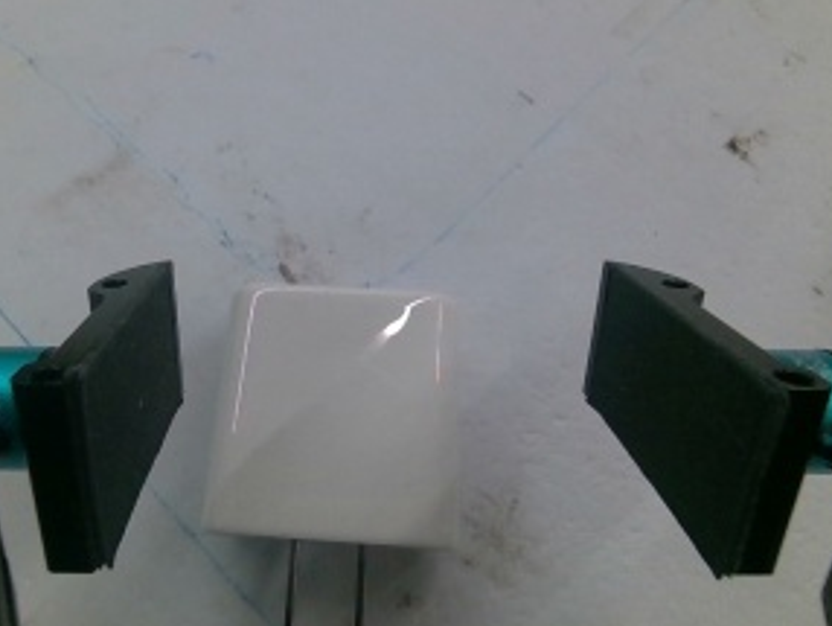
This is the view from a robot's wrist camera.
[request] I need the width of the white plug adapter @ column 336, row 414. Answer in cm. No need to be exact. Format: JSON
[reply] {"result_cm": 4}
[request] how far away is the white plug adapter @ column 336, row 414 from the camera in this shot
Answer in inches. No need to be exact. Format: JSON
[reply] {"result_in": 5}
